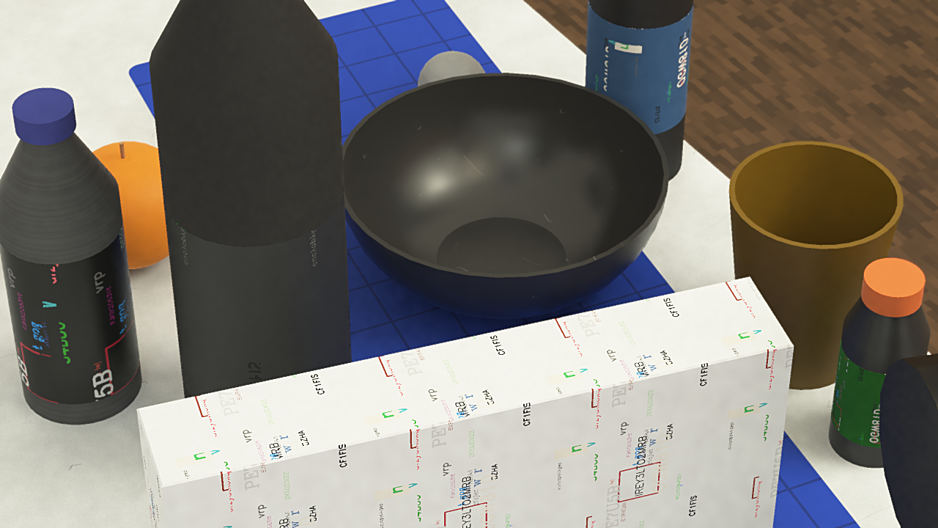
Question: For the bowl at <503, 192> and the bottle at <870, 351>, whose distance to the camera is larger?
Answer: The bowl

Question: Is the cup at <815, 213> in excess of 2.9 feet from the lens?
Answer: Yes

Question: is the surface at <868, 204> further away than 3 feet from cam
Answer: Yes

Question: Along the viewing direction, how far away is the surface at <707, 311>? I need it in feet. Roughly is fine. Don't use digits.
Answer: Three feet

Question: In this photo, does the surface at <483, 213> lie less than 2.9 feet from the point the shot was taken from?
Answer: No

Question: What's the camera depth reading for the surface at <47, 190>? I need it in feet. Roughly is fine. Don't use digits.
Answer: Four feet

